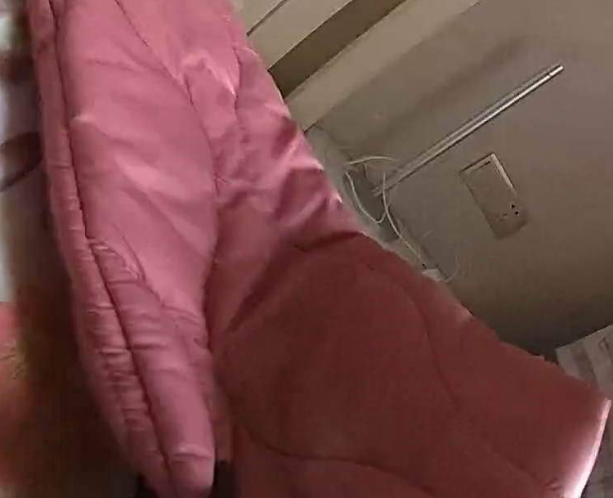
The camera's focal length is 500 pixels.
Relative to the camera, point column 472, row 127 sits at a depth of 94 centimetres.
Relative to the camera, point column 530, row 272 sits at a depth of 111 centimetres.
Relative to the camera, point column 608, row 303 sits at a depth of 111 centimetres.
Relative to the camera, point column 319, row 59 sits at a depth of 92 centimetres.
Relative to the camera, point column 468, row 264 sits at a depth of 112 centimetres.
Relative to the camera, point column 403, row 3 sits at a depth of 84 centimetres.
